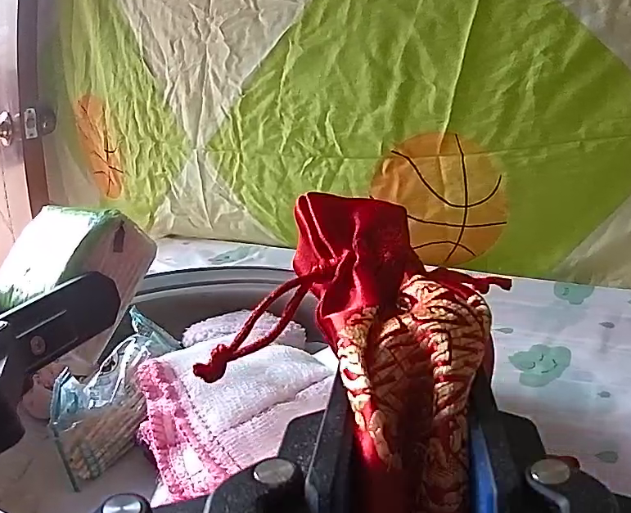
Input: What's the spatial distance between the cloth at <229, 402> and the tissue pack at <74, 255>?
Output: I get 9.7 cm.
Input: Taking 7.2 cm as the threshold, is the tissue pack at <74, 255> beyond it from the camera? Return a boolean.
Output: True
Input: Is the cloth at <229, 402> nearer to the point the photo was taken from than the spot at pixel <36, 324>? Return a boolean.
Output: False
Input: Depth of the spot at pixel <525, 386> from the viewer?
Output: The spot at pixel <525, 386> sits about 30.5 cm away.
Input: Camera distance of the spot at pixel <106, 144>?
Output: It's about 74.5 cm away.
